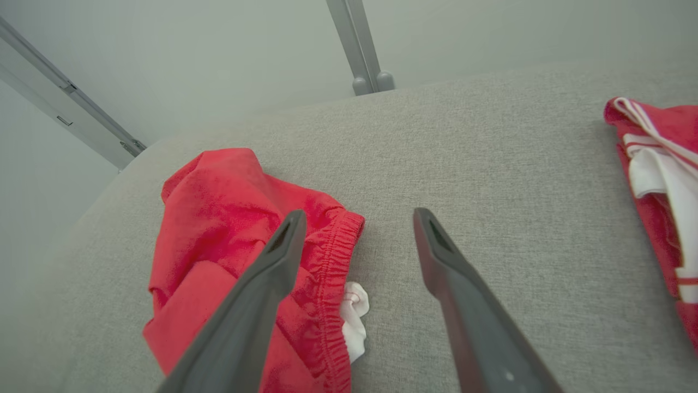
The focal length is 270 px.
quick q: the elastic waistband at pixel (327, 256) under 3.5 inches from the cam?
(a) Yes
(b) No
=> b
How far from the camera would you say the spot at (311, 167) is?
(a) 4.6 inches
(b) 12.3 inches
(c) 7.5 inches
=> b
Has the spot at (380, 262) got more than 5 inches of space between it and the camera?
(a) Yes
(b) No
=> a
What is the depth separation between the spot at (637, 268) and the spot at (545, 203), the farther of the two?
(a) 2.5 inches
(b) 1.7 inches
=> b
11 inches — is the spot at (588, 242) closer than that to the camera?
(a) Yes
(b) No
=> a
